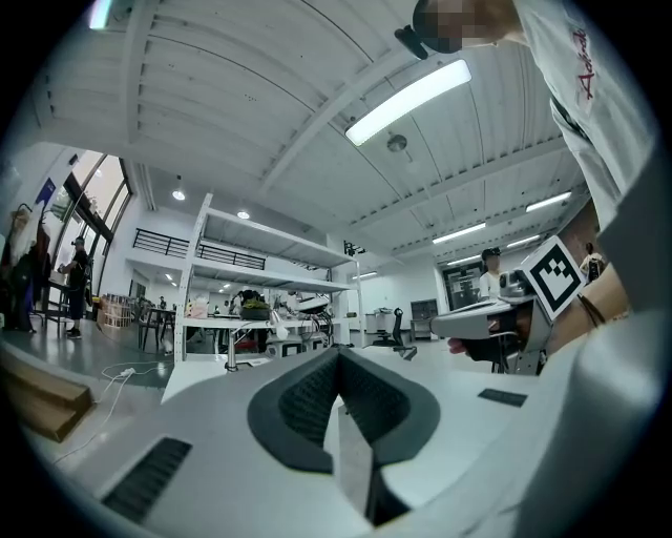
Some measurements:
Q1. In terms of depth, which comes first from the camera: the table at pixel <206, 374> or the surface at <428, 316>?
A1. The table at pixel <206, 374>.

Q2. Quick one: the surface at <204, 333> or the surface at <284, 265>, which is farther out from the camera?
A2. The surface at <284, 265>.

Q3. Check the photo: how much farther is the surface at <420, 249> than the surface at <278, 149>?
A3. Around 8.6 feet.

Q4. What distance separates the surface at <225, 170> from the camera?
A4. Around 5.3 feet.

